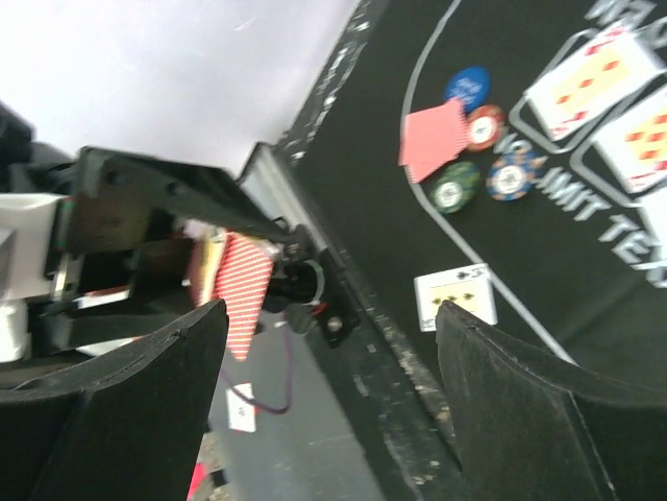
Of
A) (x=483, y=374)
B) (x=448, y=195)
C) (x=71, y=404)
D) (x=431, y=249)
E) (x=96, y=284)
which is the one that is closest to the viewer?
(x=71, y=404)

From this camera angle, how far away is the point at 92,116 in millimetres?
601

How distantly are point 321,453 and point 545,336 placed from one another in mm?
371

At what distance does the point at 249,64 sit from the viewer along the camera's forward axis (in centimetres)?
64.6

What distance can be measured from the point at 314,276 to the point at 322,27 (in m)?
0.397

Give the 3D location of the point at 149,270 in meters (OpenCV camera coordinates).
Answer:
(-0.118, 0.010, 0.260)

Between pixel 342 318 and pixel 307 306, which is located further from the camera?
pixel 307 306

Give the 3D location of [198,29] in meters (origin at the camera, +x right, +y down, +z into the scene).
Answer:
(-0.193, -0.320, 0.578)

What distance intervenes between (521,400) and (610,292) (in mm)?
318

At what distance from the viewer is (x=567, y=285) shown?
1.180ft

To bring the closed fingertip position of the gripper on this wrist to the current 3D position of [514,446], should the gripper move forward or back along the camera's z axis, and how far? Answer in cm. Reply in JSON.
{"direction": "back", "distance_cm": 6.5}

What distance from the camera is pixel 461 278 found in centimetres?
43.9

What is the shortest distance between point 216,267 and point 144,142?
1.677 feet

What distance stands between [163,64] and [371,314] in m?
0.467

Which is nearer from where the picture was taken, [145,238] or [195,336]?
[195,336]

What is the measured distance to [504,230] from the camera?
1.332ft

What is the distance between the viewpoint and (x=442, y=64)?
1.555 ft

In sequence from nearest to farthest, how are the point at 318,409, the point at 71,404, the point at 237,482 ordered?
the point at 71,404 → the point at 318,409 → the point at 237,482

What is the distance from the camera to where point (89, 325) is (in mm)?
234

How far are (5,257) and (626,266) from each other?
42.0cm

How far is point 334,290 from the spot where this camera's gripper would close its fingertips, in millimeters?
438

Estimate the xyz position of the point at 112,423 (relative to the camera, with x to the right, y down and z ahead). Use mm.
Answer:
(-40, 30, 73)

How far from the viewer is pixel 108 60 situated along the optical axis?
0.557m

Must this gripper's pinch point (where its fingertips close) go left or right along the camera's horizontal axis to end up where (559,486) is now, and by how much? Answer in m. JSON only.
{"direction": "right", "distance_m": 0.040}

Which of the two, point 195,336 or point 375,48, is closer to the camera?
point 195,336

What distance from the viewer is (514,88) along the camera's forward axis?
0.408m

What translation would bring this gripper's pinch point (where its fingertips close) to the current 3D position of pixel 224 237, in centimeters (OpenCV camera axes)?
(-6.5, -3.0, 10.1)
